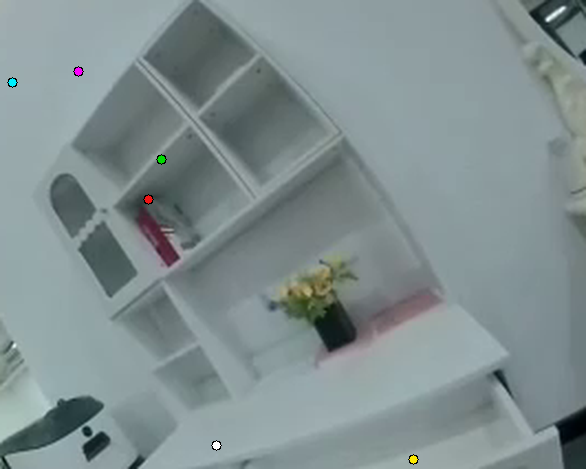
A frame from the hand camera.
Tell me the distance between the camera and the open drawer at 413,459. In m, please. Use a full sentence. From the look of it, the open drawer at 413,459 is 0.61m from the camera.
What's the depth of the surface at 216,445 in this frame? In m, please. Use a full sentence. The camera sees the surface at 216,445 at a depth of 0.76m.
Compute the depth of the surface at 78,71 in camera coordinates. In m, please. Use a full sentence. The distance from the camera to the surface at 78,71 is 1.35m.
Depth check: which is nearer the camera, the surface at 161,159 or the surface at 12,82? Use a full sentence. When the surface at 161,159 and the surface at 12,82 are compared by distance to the camera, the closer is the surface at 161,159.
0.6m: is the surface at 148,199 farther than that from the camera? Yes
